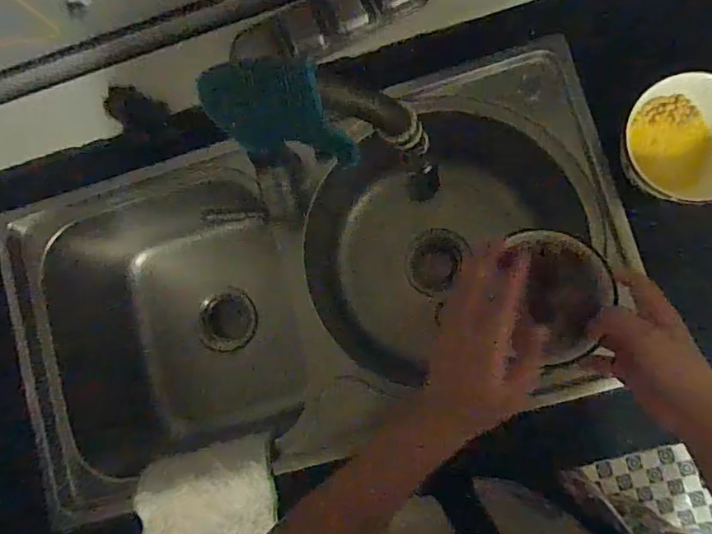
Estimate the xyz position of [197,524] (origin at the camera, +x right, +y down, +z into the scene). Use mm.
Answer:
(-194, 315, 599)

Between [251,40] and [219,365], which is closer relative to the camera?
[251,40]

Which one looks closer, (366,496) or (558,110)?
(366,496)

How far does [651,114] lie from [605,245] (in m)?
0.15

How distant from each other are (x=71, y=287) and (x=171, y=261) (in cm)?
15.3

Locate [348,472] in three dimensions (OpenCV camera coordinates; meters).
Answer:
(-0.008, 0.202, 0.479)

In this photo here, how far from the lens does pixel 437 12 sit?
63.2 cm

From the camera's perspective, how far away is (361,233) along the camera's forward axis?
78.7 centimetres

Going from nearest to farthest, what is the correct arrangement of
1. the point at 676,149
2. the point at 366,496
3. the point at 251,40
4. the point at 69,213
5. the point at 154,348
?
the point at 366,496 → the point at 676,149 → the point at 251,40 → the point at 69,213 → the point at 154,348

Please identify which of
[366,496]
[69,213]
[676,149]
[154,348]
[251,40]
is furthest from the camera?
[154,348]

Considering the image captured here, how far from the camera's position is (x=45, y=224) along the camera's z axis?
0.67 m

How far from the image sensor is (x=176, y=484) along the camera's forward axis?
60.2 cm

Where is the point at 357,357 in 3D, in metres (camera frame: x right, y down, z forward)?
(0.002, 0.145, 0.786)

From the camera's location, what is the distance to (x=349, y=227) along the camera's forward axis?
0.79m

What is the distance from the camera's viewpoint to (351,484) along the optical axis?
0.46 meters

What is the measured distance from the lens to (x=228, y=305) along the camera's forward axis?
0.86 metres

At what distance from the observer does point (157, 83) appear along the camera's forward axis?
71.2cm

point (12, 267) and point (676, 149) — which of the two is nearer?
point (676, 149)

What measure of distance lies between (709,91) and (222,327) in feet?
2.50

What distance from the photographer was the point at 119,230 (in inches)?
30.03

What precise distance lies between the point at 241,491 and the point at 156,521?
0.12 metres

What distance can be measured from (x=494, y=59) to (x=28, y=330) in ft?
2.31

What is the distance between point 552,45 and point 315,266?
45.7 cm
